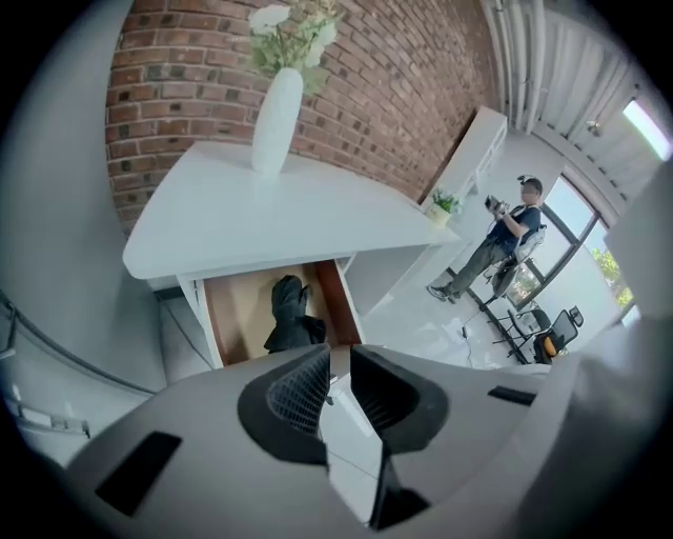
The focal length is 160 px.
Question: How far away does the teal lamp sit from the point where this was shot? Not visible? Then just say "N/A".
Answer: N/A

